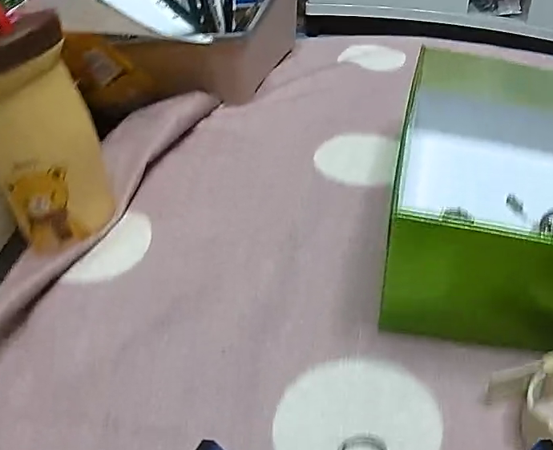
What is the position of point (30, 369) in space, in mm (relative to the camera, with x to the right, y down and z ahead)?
(-133, 68, 229)

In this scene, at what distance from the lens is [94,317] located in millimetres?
252

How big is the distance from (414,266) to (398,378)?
0.175 feet

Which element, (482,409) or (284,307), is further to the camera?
(284,307)

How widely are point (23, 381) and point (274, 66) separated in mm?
381

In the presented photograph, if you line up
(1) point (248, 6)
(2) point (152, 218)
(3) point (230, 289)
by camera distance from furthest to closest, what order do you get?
(1) point (248, 6) > (2) point (152, 218) > (3) point (230, 289)

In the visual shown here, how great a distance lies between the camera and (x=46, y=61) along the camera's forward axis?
242 mm

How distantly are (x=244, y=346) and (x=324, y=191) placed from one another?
13.0cm

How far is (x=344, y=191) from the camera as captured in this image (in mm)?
321

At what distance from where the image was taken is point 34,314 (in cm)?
25.8

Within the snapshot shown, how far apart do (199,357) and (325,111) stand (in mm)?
253

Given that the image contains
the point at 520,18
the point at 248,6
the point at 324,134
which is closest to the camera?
the point at 324,134

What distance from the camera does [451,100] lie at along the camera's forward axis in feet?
1.14

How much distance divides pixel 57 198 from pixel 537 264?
0.26 m

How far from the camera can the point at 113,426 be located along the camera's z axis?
202 mm

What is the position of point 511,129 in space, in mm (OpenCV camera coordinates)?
(176, -80, 345)

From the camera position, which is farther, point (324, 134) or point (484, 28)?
point (484, 28)

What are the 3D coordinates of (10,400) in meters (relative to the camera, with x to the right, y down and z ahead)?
(-0.141, 0.080, 0.215)

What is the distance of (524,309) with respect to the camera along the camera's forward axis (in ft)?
0.64

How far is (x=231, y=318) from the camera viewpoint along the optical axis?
0.24 meters

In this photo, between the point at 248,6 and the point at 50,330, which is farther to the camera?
the point at 248,6

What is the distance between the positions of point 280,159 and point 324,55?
0.21 meters

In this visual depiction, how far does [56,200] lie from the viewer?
0.913 ft
